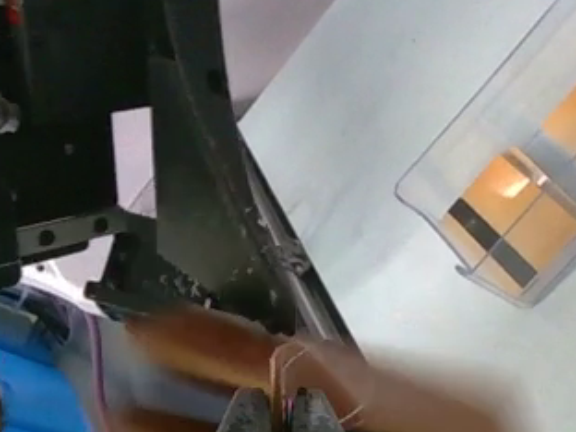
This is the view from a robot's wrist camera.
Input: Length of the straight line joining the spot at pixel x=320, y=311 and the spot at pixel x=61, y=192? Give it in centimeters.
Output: About 36.2 centimeters.
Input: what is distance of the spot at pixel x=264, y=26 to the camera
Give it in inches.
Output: Depth: 32.6 inches.
